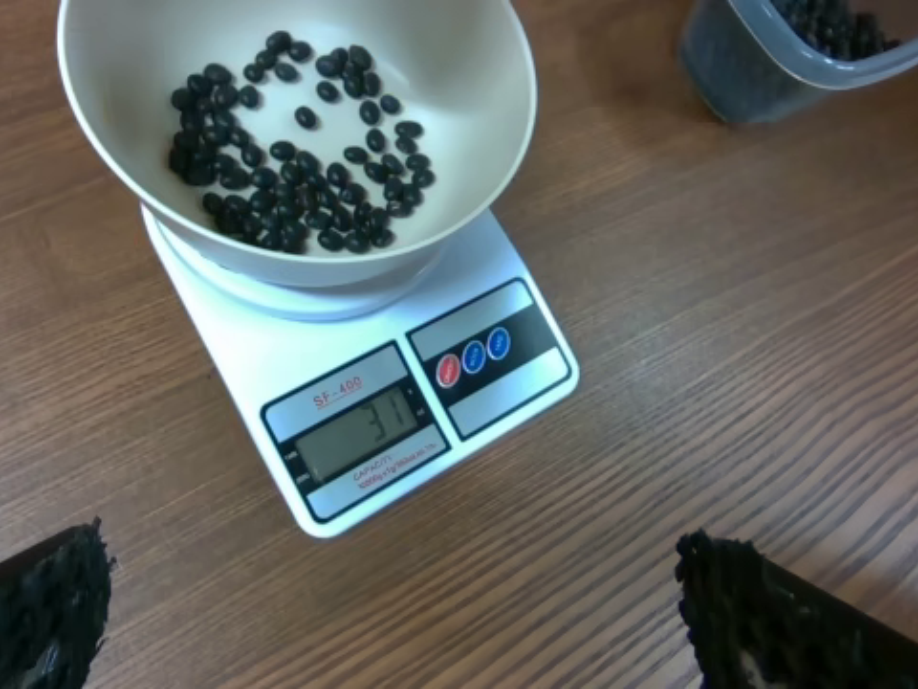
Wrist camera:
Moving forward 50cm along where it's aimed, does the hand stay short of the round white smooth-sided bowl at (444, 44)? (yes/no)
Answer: no
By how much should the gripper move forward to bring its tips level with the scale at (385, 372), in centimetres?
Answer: I'd say 17.2cm.
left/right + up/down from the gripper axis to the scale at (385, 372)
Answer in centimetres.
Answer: Shift 1.1cm left and 6.0cm down.
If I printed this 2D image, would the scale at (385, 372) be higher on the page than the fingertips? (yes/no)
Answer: Yes.
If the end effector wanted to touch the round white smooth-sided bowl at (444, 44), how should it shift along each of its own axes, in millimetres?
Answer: Go 15mm right, 72mm up and 237mm forward.
